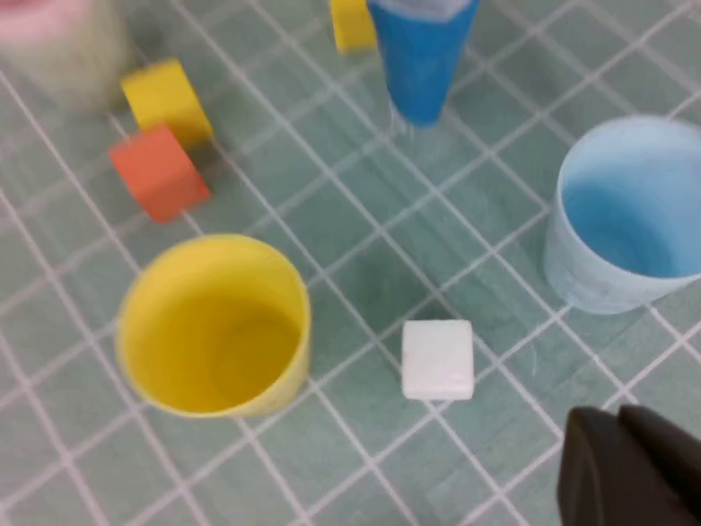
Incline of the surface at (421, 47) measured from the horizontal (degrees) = 80 deg
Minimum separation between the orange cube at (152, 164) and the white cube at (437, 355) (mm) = 142 mm
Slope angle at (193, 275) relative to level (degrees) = 85 deg
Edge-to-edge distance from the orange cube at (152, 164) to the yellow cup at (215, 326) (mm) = 70 mm
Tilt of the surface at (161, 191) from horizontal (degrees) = 89 deg
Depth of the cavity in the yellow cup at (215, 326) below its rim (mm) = 84 mm
